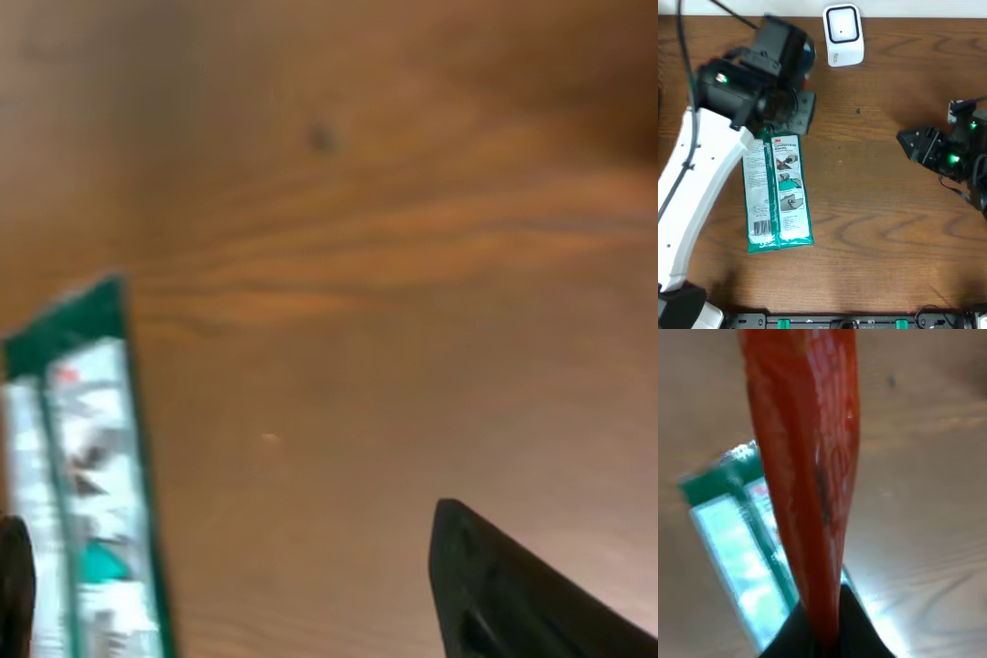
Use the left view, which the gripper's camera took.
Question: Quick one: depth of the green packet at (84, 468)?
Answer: 0.353 meters.

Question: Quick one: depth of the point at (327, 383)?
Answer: 0.281 meters.

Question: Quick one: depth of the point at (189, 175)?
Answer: 0.340 meters.

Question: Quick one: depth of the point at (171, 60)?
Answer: 0.355 meters.

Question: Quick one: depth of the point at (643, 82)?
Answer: 0.223 meters.

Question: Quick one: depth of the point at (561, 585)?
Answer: 0.073 meters.

